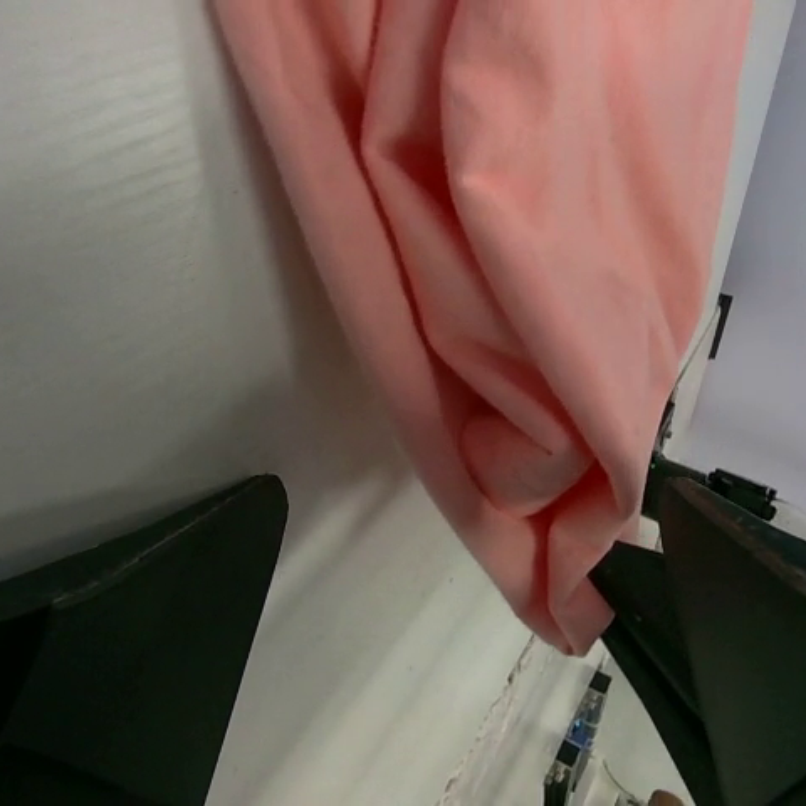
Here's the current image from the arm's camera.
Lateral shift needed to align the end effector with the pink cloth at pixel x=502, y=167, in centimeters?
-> Right 0.7 centimeters.
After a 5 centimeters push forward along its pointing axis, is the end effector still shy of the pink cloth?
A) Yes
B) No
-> B
